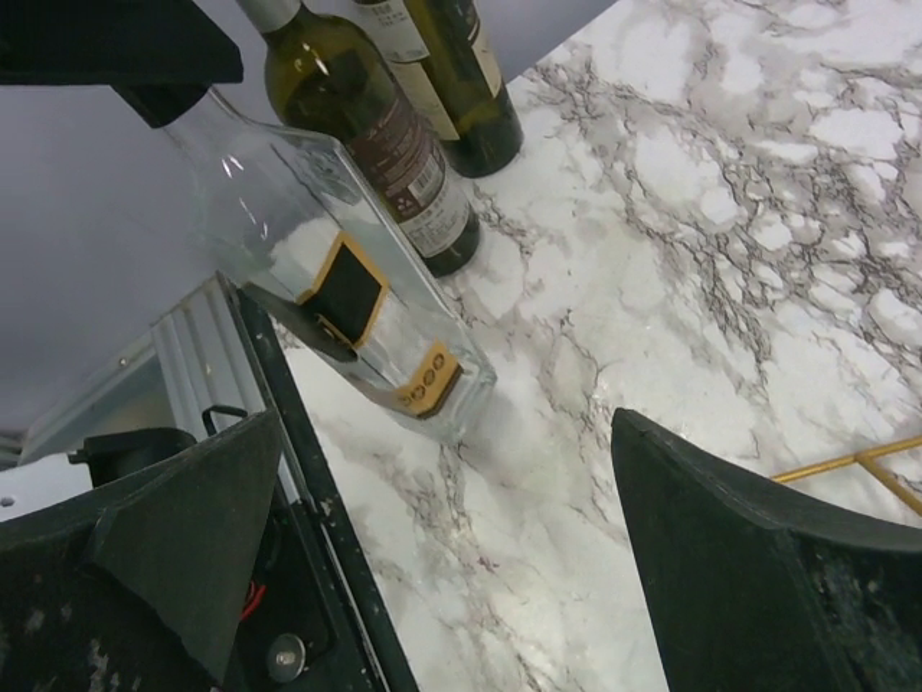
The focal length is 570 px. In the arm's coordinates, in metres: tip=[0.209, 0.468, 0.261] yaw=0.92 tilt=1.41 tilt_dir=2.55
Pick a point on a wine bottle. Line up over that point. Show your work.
Wine bottle: pixel (434, 43)
Going straight down, the gripper lands at: (600, 563)
Error right in the image: about -0.045 m
Error up in the image: about 0.319 m
Image right, in the arm's axes = (cos(yaw), sin(yaw)) = (cos(0.92), sin(0.92)) = (0.606, 0.796)
Image up, in the arm's axes = (-sin(yaw), cos(yaw)) = (-0.796, 0.606)
Move = error right * image right + error up * image up = -0.045 * (0.606, 0.796) + 0.319 * (-0.796, 0.606) = (-0.281, 0.157) m
Goal = tip + move = (0.209, 0.468) + (-0.281, 0.157) = (-0.072, 0.625) m
Length of the move = sqrt((-0.281)^2 + 0.157^2) = 0.322 m
Lined up before moving (within 0.02 m)? 0.322 >= 0.02, so no
